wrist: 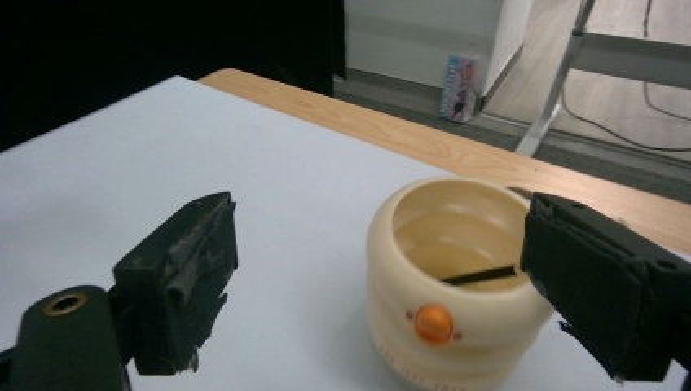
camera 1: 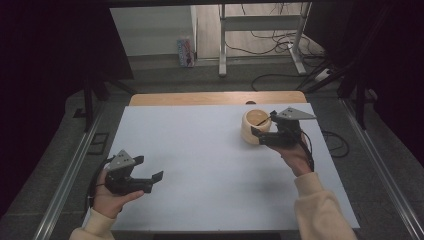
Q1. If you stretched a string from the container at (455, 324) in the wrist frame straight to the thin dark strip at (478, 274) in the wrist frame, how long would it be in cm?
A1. 9.6 cm.

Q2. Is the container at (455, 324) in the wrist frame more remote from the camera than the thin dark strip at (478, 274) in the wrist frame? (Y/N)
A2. N.

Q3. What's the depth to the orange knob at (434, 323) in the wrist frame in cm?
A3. 15.5 cm.

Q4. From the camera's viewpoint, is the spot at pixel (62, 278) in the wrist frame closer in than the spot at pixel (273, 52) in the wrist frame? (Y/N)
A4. Y.

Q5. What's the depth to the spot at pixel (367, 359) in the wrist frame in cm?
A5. 23.2 cm.

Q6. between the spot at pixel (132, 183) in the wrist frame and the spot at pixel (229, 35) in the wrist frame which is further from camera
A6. The spot at pixel (229, 35) in the wrist frame.

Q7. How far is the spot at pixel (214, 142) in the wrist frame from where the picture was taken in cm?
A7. 43.2 cm.

